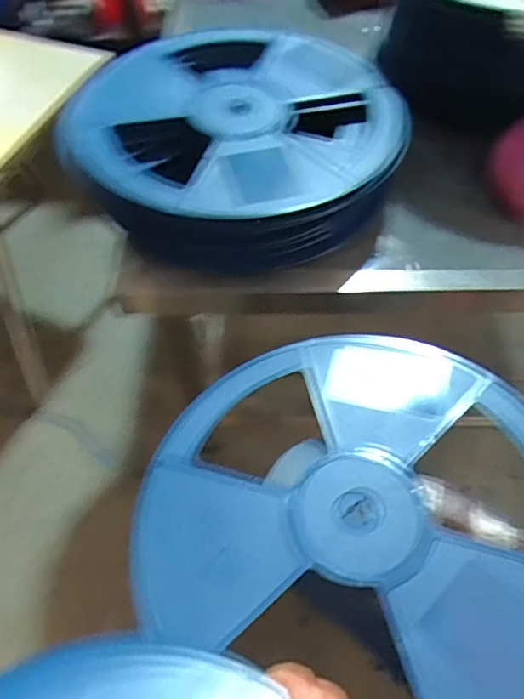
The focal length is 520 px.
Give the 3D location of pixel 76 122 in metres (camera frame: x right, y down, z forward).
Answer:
(-0.185, -0.227, 0.516)

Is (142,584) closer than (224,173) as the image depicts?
Yes

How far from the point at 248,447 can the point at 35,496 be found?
0.365m

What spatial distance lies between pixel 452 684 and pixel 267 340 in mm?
586

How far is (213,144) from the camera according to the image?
1.643 ft

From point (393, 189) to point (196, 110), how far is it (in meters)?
0.225

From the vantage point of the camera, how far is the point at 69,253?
1.185 m

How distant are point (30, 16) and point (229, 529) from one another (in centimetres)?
206.5

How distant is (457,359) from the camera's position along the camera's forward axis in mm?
446

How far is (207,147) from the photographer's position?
0.503 m

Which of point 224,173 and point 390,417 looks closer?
point 390,417

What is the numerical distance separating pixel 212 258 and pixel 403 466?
0.812ft

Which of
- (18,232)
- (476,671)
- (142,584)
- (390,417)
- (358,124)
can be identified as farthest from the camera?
(18,232)

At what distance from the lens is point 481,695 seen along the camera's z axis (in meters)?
0.307

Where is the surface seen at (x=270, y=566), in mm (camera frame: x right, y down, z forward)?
(6, 149, 356)

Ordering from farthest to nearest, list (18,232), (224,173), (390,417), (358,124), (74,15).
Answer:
(74,15)
(18,232)
(358,124)
(224,173)
(390,417)

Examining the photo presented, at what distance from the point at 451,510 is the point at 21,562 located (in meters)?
0.701

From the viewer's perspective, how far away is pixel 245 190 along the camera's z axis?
459 millimetres

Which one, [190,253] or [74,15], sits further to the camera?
[74,15]

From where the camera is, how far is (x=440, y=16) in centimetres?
53.8

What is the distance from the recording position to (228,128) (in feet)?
1.683

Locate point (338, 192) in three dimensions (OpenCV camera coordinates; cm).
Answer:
(6.6, -13.7, 45.1)

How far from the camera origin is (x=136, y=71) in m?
0.568
